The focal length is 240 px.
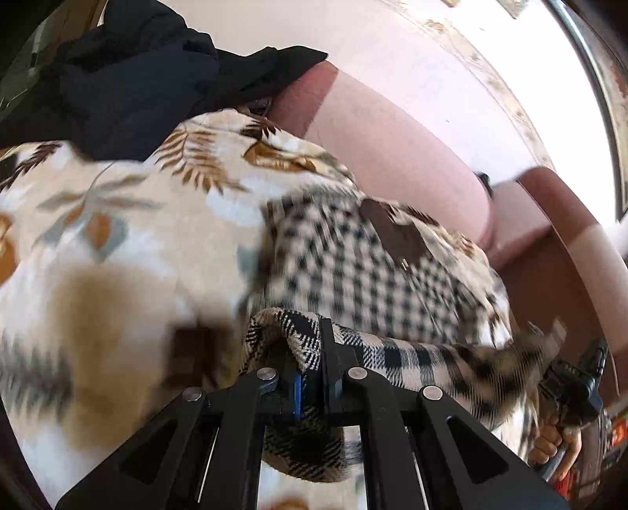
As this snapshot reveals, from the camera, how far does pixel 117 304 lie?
14.5 centimetres

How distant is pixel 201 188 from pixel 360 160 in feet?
1.24

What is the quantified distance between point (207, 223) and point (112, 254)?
0.12 meters

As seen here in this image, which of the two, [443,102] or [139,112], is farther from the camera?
[443,102]

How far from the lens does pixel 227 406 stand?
61 millimetres

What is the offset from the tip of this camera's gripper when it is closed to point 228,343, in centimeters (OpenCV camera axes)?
(-7.7, 4.0, 7.0)

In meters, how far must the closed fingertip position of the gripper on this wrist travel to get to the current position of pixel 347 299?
0.16

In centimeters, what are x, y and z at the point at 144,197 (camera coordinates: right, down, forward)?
(-19.2, -7.4, 21.7)

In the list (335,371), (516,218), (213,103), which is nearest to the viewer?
(335,371)

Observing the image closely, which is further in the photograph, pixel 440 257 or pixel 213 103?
pixel 440 257

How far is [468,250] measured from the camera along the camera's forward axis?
2.082 feet

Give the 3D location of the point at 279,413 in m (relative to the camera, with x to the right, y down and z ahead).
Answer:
(-0.010, 0.047, 0.064)

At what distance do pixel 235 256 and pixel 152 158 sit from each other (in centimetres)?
19.3

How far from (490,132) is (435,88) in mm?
301

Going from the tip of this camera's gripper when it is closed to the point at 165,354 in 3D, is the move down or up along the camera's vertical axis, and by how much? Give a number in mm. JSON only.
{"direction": "down", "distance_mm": 41}

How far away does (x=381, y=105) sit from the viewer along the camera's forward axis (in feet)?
1.59

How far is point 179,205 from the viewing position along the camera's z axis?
24.6 cm

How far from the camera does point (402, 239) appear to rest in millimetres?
456

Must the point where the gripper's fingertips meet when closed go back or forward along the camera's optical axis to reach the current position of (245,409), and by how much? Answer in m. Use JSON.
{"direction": "back", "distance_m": 0.070}

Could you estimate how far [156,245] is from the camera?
0.20 metres

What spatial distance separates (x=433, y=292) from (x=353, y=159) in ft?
1.12

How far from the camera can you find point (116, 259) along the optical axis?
16.0 cm

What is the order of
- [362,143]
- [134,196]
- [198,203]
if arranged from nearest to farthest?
[134,196] → [198,203] → [362,143]

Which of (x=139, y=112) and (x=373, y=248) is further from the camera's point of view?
(x=373, y=248)

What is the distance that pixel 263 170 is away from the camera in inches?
15.10

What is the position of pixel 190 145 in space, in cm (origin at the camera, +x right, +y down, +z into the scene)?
(-18.5, -17.7, 30.1)

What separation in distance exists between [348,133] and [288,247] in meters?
0.37
